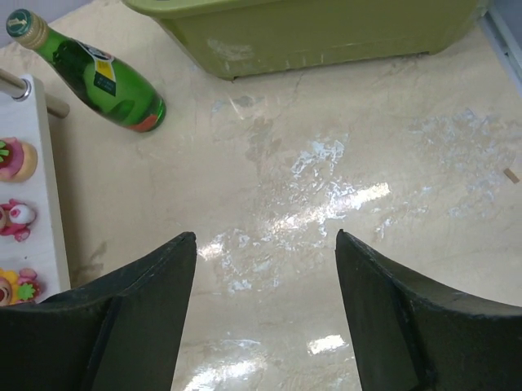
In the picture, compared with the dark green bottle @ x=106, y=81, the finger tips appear lower.
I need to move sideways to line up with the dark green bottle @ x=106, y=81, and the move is 165 millimetres left.
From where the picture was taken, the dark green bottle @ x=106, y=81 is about 327 millimetres away.
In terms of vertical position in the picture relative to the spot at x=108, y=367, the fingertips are further up.
